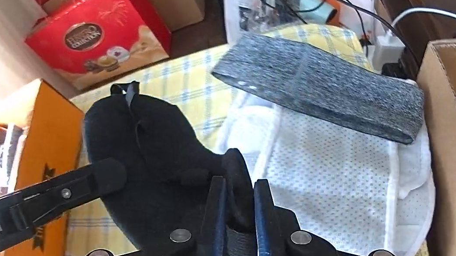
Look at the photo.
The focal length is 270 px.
Exceeds 27 millimeters in width: the grey knitted cloth?
yes
How far would I have to move to get from the red gift box @ 103,35 to the grey knitted cloth @ 292,74 in a straight line?
498 millimeters
